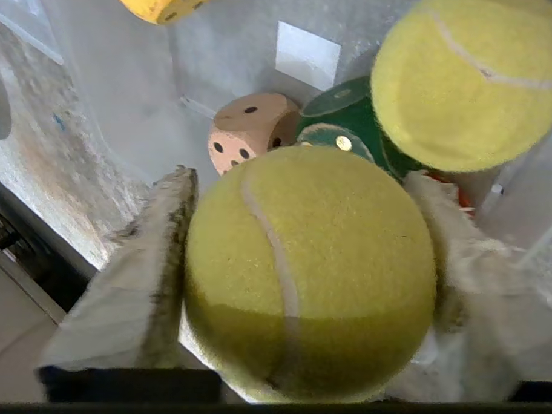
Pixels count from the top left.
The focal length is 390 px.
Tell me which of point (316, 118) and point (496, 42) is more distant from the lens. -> That would be point (316, 118).
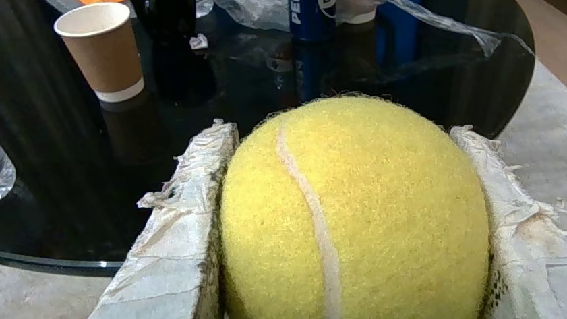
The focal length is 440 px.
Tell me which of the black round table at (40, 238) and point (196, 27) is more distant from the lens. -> That would be point (196, 27).
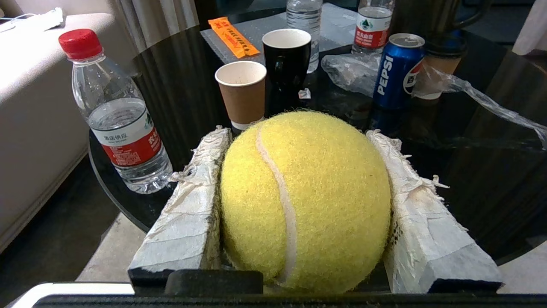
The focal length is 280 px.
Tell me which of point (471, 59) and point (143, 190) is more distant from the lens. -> That would be point (471, 59).
